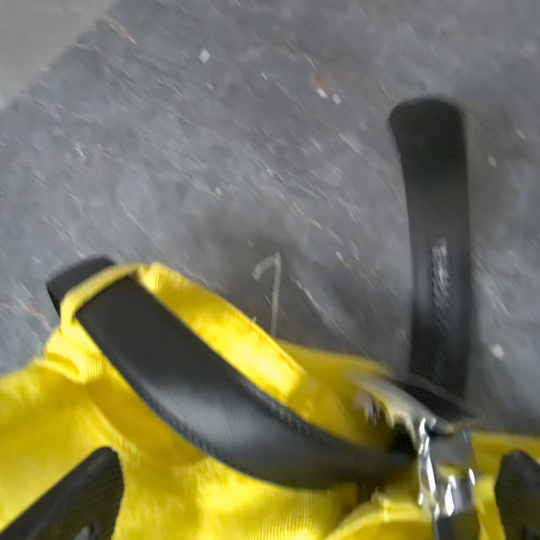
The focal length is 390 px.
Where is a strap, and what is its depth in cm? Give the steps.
Pixel: (438, 339)
Edge pixels: (411, 249), (470, 244)
Size in the image = √((470 − 411)² + (249 − 244)²) = 59 px
Actual size ≈ 3.6 cm
Depth = focal length × actual size / size in the image = 390 × 3.6 / 59 = 23.8 cm
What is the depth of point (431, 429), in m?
0.171
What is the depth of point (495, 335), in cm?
22.8
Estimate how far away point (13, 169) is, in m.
0.397
